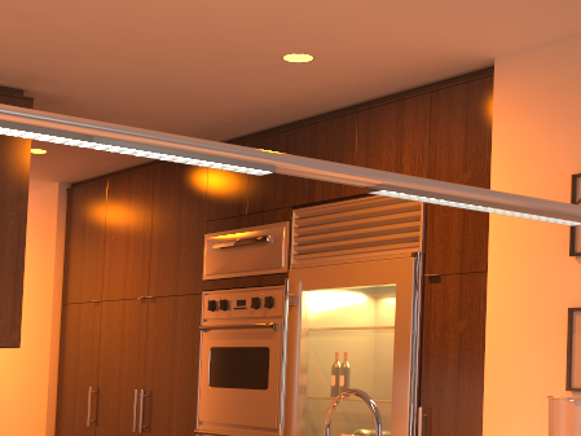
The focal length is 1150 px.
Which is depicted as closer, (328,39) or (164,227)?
(328,39)

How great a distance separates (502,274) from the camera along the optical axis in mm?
4575

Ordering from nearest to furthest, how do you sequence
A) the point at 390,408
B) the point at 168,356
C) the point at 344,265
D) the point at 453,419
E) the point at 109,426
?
1. the point at 453,419
2. the point at 390,408
3. the point at 344,265
4. the point at 168,356
5. the point at 109,426

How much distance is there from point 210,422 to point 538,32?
2.79 meters

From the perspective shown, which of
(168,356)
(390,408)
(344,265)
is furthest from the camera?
(168,356)

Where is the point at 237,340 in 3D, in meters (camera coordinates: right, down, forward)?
(-0.28, 0.64, 5.99)

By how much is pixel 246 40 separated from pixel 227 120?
138cm

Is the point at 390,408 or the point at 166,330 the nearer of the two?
the point at 390,408

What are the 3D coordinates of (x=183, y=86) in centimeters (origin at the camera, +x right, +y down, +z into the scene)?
(-49, -60, 526)

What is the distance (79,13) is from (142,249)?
283 cm

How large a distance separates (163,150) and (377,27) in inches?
66.1

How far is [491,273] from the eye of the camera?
4625 millimetres

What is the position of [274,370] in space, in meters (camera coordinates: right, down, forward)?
(-0.08, 0.76, 5.70)

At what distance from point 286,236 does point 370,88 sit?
0.92 meters

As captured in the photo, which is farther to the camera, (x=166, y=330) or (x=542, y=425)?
(x=166, y=330)

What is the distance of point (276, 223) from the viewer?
5.85m

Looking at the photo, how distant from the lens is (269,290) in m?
5.82

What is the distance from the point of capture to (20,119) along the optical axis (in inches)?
106

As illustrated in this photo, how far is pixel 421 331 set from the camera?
498 centimetres

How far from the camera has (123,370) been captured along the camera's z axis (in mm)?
6950

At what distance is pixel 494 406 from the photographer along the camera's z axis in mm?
4515

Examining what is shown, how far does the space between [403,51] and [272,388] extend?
6.19ft

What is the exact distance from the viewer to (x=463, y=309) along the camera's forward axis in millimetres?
4767
